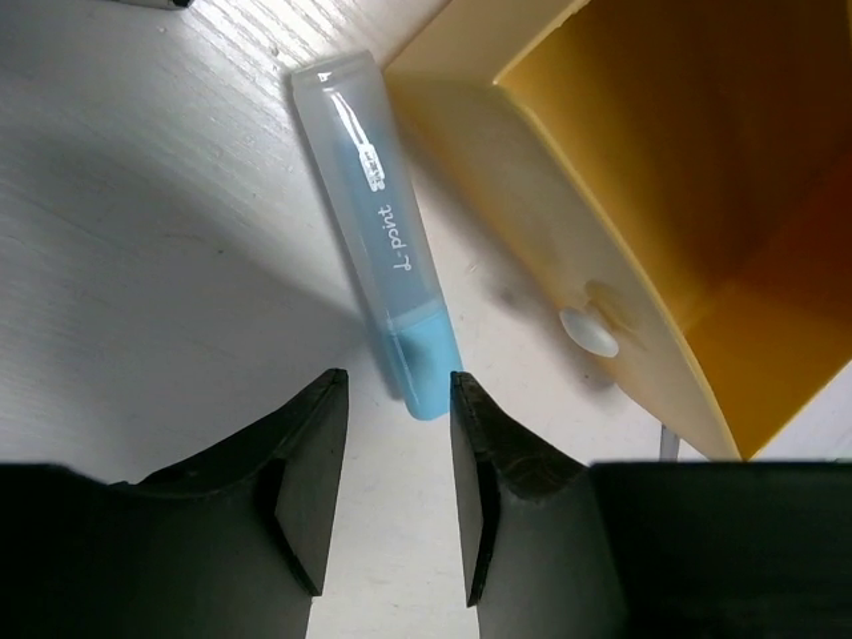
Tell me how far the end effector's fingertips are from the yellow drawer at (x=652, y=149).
Roughly 13.1 cm

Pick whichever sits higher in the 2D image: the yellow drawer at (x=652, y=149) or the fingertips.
The yellow drawer at (x=652, y=149)

